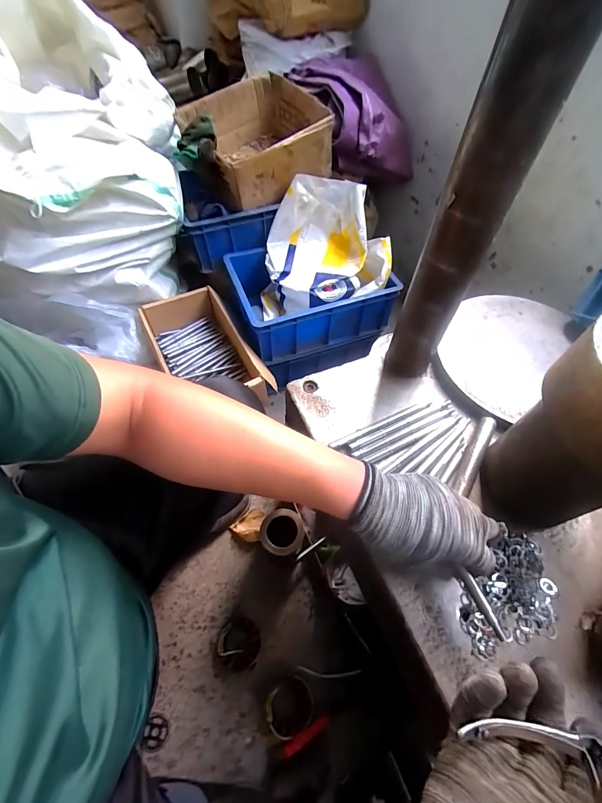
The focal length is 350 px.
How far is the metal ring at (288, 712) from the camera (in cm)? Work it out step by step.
Opposite edges: (289, 675), (288, 740)
True span ≈ 11.7 cm
Span in the image = sqrt((289 - 288)^2 + (740 - 675)^2) = 65 px
Depth = focal length * true span / span in the image = 350 * 11.7 / 65 = 63.0 cm
